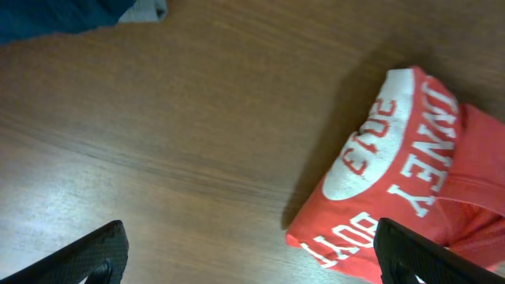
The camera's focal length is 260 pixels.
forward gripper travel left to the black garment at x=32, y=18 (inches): 4.9
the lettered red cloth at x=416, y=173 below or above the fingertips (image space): above
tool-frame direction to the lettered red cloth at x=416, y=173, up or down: down
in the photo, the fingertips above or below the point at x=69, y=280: above
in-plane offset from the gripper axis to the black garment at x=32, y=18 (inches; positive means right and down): (-6.0, -2.8)
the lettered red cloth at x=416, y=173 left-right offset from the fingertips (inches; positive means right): 5.6
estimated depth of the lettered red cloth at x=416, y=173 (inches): 8.7
